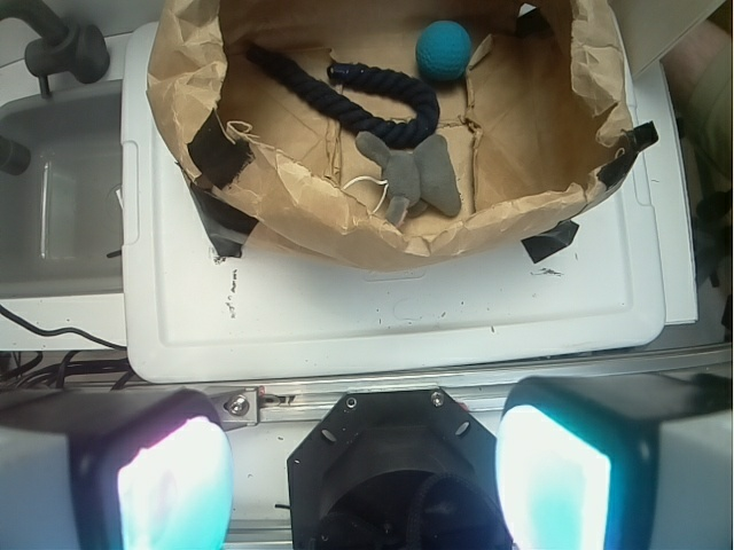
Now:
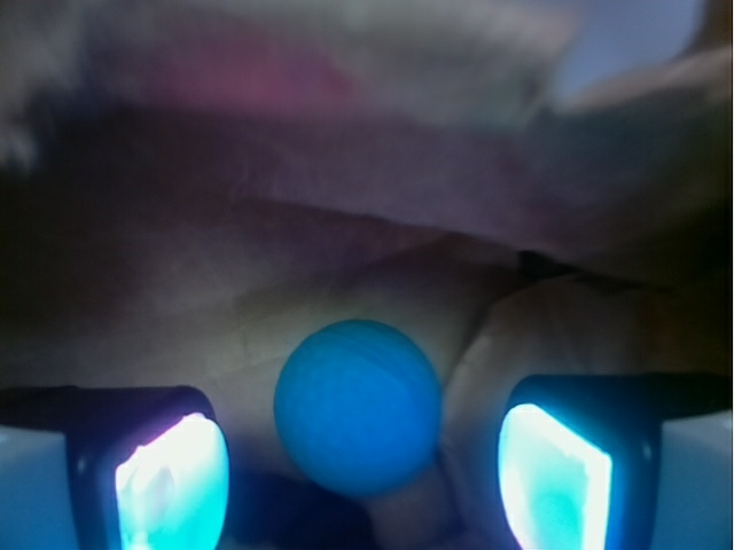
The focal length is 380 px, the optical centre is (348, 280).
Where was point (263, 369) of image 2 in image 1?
[406, 46]
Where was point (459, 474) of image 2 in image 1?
[471, 95]
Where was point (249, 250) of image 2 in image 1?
out of view
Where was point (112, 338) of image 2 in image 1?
[355, 22]
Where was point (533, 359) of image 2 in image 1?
[511, 65]
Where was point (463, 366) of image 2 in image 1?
[482, 60]
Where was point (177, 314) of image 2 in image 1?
[380, 18]
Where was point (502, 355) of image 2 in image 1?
[499, 60]
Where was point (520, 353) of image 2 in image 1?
[506, 61]
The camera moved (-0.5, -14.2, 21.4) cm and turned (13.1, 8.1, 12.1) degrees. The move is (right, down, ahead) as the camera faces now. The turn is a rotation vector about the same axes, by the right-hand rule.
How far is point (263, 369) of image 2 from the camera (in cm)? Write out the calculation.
In image 1: (406, 46)
Lens distortion: too large to triangulate
Depth ≈ 11.2 cm
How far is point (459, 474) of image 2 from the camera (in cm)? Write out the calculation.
In image 1: (471, 95)
Lens distortion: small
Without the rotation = (471, 95) rotated by (-13.1, -8.1, -12.1) degrees = (379, 183)
Shift in y = 183 − 474 = -291 px
Pixels from centre = 183 − 280 = -97 px
Depth = (focal length × move down − pixels from centre × move ahead) ÷ shift = (380 × (-14.2) − (-97) × 21.4) ÷ (-291) = (-5396 − (-2075.8)) ÷ (-291) = -3320.2 ÷ (-291) = 11.4 cm
